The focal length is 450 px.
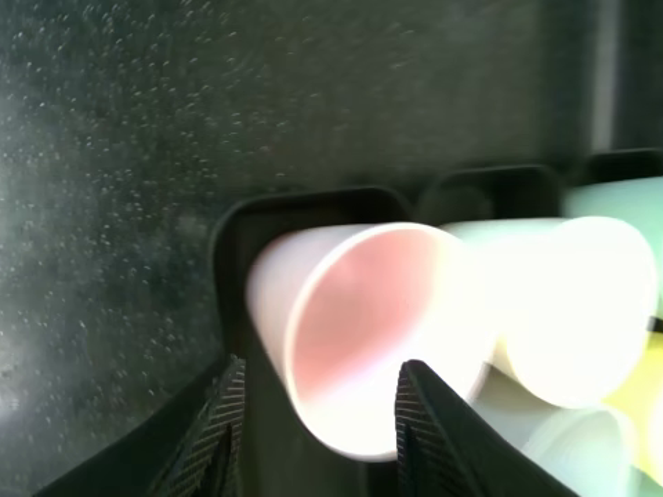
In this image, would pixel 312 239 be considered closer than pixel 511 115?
Yes

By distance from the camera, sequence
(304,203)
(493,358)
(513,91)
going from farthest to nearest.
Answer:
(513,91) > (304,203) > (493,358)

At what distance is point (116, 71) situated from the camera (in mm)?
176

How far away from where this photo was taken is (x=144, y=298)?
0.190 m

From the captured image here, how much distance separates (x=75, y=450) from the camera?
183mm

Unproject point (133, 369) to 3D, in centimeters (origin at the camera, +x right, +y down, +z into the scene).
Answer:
(-8.7, 5.3, 19.1)

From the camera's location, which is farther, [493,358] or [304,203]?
[304,203]

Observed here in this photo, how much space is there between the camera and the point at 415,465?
7.8cm

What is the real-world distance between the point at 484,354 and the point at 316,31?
0.162 metres

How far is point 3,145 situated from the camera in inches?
6.32

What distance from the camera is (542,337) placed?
180mm

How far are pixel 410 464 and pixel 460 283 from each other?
0.084 m

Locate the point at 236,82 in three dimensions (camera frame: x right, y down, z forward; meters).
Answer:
(-0.043, -0.075, 0.199)

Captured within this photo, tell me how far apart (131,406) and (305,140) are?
0.147 metres

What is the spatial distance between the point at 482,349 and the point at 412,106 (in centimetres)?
13.8

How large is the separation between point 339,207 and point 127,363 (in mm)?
123

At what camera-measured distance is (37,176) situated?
0.547 feet

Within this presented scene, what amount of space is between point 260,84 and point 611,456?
0.229 m

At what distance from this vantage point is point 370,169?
234 millimetres

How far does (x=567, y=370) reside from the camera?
189 millimetres

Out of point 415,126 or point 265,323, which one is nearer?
point 265,323

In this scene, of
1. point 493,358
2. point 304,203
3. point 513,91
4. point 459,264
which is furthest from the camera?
point 513,91

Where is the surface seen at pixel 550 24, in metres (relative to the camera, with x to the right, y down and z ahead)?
(0.131, -0.135, 0.277)
